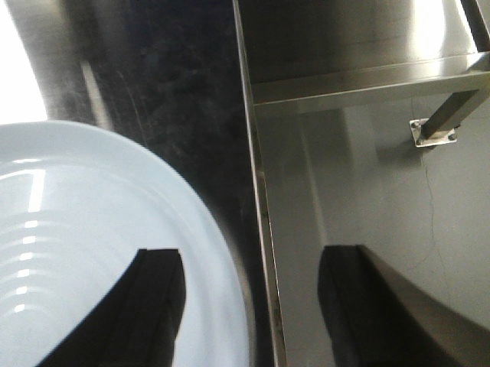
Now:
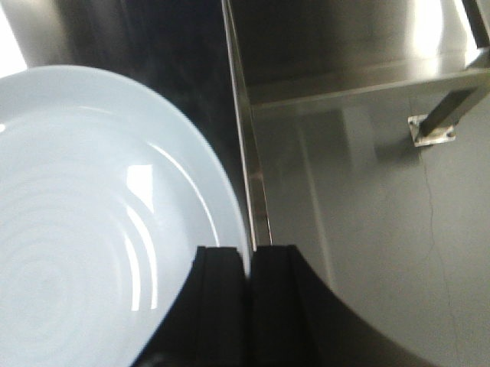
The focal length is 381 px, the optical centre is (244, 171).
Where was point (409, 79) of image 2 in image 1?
[411, 81]
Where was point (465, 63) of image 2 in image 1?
[467, 66]
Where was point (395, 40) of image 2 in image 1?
[397, 42]
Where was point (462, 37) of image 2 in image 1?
[464, 41]
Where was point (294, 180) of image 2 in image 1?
[296, 179]
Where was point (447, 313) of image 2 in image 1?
hidden
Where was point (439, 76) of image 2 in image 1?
[441, 77]
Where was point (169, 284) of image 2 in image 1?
hidden
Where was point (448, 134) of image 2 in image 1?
[449, 137]
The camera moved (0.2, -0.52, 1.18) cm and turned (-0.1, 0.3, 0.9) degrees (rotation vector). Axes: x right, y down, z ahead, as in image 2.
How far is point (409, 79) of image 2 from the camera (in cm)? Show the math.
Match in image 1: (411, 81)
Lens distortion: small
Without the rotation = (411, 81) rotated by (0.1, -0.3, -0.9) degrees = (407, 78)
Parallax in x = 407 - 409 = -2 px, too small to triangulate
Depth ≈ 60.6 cm
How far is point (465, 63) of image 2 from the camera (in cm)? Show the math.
Match in image 1: (467, 66)
Lens distortion: small
Without the rotation = (467, 66) rotated by (0.1, -0.3, -0.9) degrees = (463, 62)
Parallax in x = 463 - 465 = -2 px, too small to triangulate
Depth ≈ 60.8 cm
